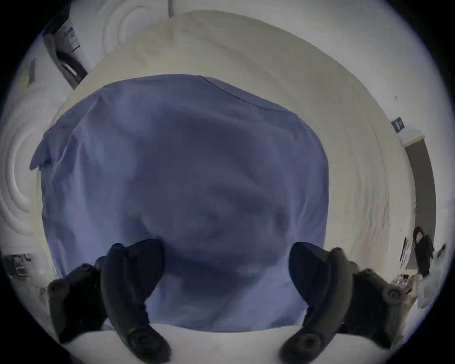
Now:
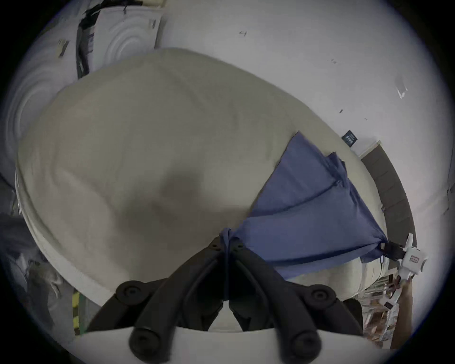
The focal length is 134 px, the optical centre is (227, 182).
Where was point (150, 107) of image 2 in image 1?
[273, 190]
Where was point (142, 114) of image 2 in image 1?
[269, 214]
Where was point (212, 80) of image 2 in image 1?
[304, 75]
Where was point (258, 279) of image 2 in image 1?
on the gripper
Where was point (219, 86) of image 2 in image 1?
[320, 93]
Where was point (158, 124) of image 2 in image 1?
[299, 232]
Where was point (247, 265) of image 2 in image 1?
on the gripper
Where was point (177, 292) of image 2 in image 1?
on the gripper
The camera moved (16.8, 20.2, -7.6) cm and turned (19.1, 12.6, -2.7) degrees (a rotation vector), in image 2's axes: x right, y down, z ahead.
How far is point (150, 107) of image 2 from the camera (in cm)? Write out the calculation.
Same point in image 1: (273, 190)
Lens distortion: too large to triangulate
Depth by eye: about 20.8 cm
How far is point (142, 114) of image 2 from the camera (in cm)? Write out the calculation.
Same point in image 1: (269, 214)
Lens distortion: too large to triangulate
Depth by eye: about 19.5 cm
